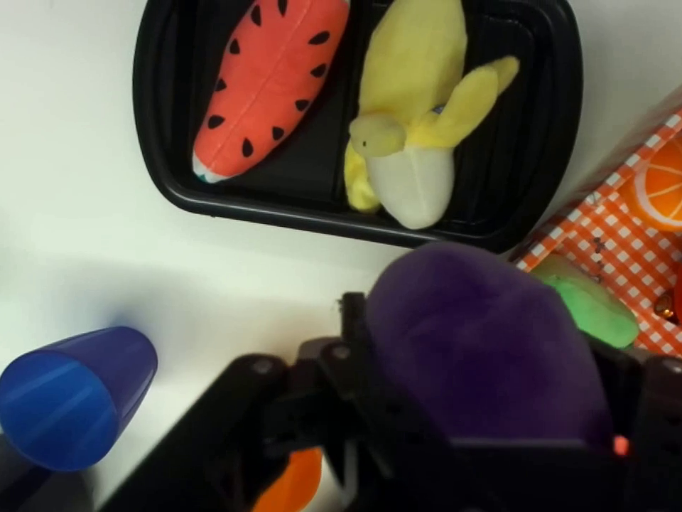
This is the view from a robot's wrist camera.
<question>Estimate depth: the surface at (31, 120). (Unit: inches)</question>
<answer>14.2 inches.</answer>
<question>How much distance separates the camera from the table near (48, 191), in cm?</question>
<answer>37.1 centimeters.</answer>
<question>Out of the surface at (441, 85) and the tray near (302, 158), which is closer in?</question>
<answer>The surface at (441, 85).</answer>
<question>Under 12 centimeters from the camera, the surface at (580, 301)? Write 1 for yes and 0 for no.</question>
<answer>0</answer>
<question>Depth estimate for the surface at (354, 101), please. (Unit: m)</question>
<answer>0.328 meters.</answer>
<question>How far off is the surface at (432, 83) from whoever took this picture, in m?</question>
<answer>0.267 meters.</answer>
